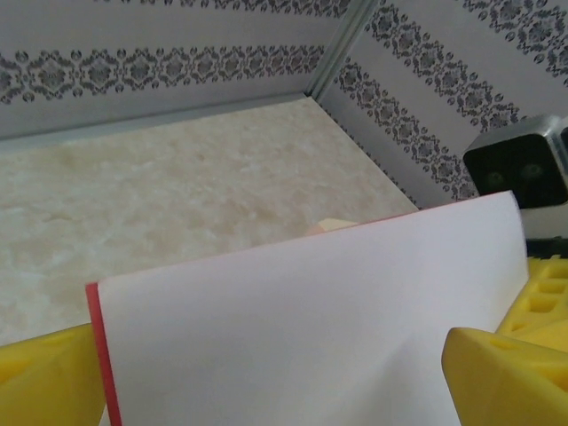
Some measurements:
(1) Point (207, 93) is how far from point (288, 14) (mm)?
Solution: Approximately 207 millimeters
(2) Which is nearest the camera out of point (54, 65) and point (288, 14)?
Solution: Point (54, 65)
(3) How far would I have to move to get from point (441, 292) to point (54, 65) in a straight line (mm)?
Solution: Approximately 511 millimeters
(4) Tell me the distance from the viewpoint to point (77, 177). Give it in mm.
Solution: Approximately 452 millimeters
